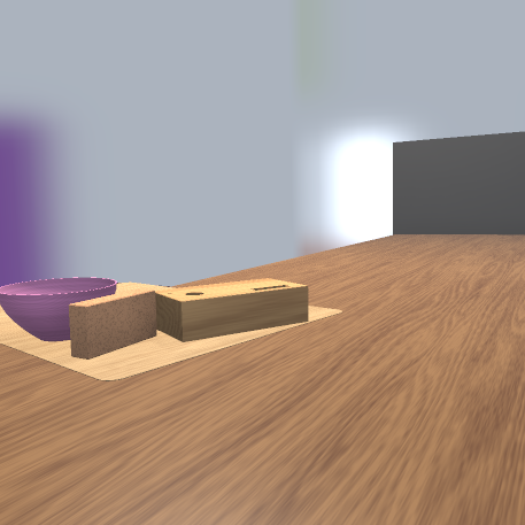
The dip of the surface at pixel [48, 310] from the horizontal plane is 65°.
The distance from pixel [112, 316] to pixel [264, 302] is 5.7 inches.
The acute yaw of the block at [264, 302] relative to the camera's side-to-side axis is 33°.
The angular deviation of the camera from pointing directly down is 84°.
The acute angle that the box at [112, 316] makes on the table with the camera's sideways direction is 62°.
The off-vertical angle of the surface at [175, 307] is 1°.
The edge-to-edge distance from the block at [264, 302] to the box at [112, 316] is 0.4 inches.
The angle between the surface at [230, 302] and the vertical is 0°.
